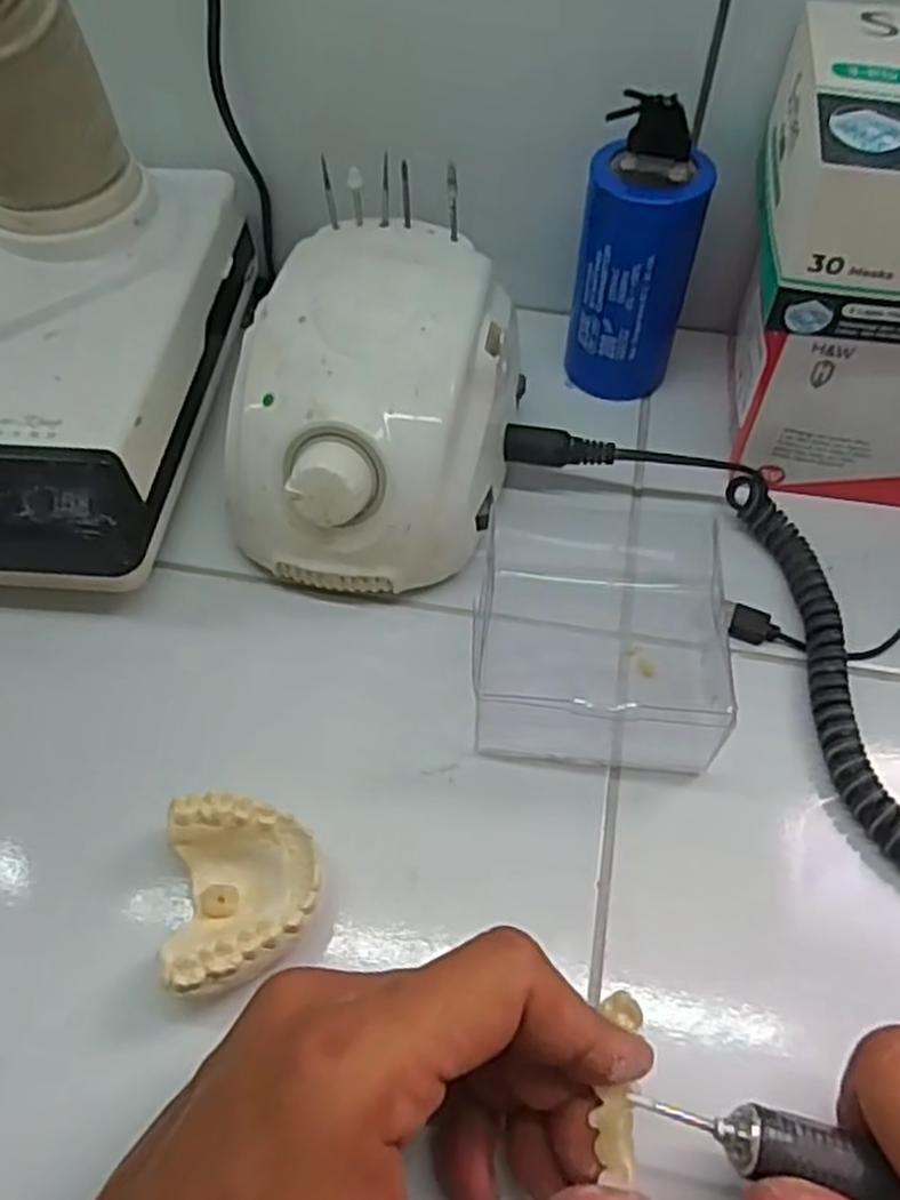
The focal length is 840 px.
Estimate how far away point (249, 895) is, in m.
0.25
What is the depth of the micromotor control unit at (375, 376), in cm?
33.9
